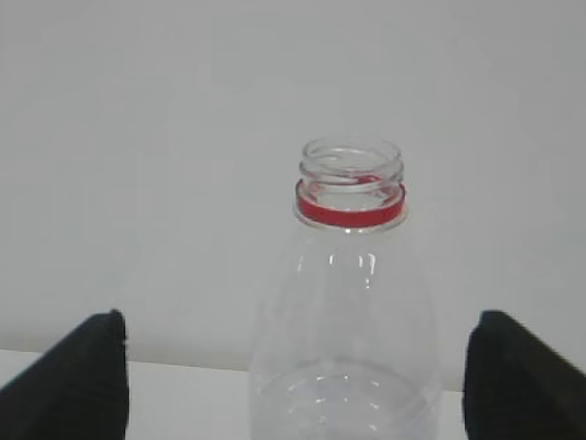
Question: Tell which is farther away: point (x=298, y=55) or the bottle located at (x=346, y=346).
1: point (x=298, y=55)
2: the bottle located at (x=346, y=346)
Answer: 1

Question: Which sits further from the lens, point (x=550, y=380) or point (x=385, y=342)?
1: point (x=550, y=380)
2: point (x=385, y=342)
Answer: 2

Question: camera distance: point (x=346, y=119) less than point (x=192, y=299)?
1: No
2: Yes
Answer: 2

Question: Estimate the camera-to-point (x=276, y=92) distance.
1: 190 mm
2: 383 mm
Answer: 2

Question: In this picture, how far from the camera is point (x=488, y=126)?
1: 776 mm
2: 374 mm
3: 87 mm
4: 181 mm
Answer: 2

